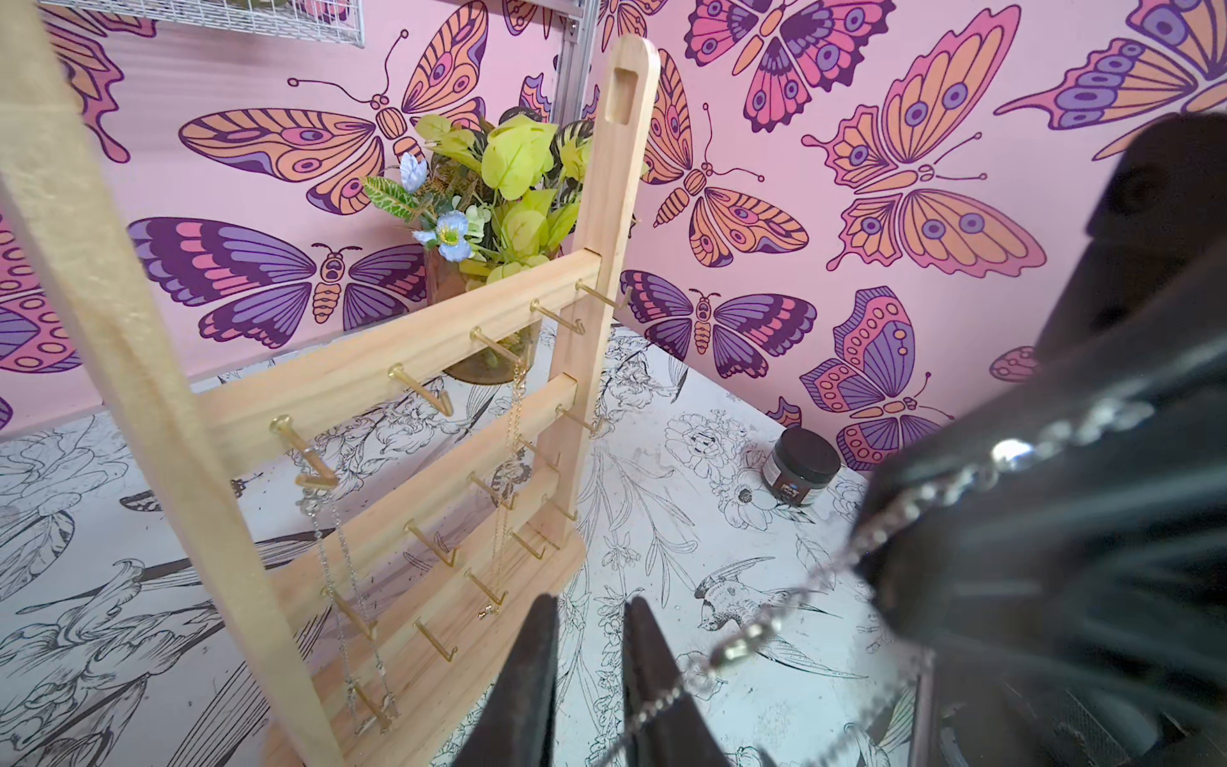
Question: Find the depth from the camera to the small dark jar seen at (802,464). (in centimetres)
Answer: Maybe 49.1cm.

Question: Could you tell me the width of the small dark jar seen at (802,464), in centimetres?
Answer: I'd estimate 9.1cm.

